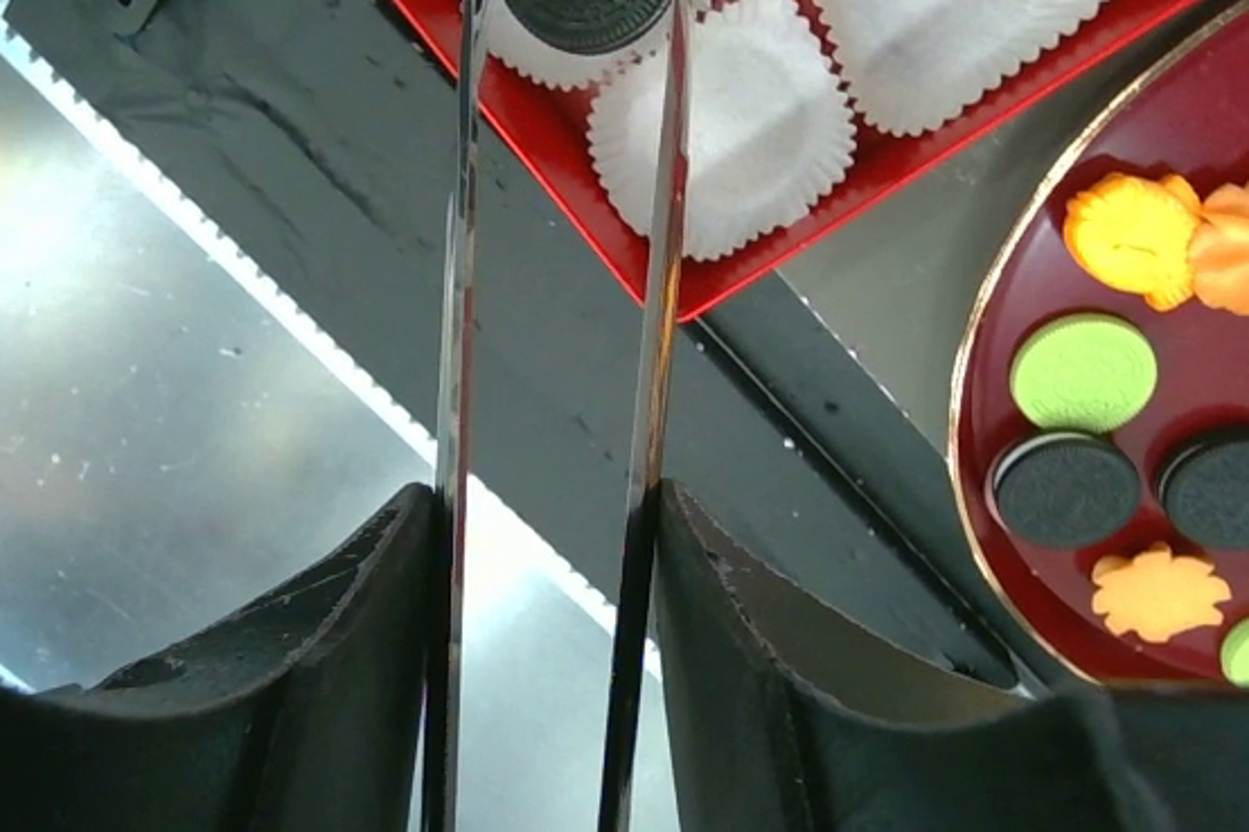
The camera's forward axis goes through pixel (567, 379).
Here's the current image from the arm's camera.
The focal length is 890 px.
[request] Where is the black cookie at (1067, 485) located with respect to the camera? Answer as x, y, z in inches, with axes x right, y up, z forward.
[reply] (6.8, -1.5, 12.0)
